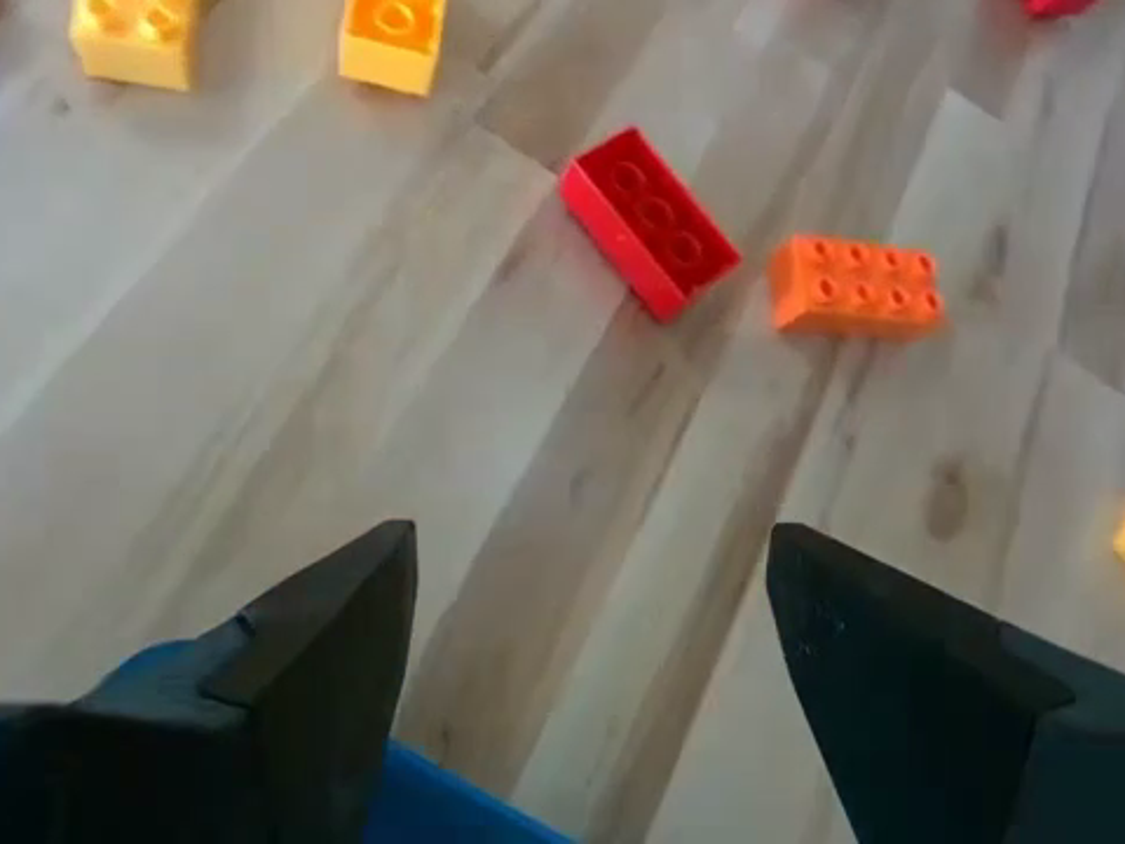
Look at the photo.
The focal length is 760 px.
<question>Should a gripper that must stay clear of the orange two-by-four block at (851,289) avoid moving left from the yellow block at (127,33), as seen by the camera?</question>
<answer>No</answer>
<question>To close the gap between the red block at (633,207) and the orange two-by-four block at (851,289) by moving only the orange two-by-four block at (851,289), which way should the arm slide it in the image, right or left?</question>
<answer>Left</answer>
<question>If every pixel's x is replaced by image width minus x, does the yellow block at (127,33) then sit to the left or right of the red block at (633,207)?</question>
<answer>Right</answer>
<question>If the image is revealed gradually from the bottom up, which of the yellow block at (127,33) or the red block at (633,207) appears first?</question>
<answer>The red block</answer>
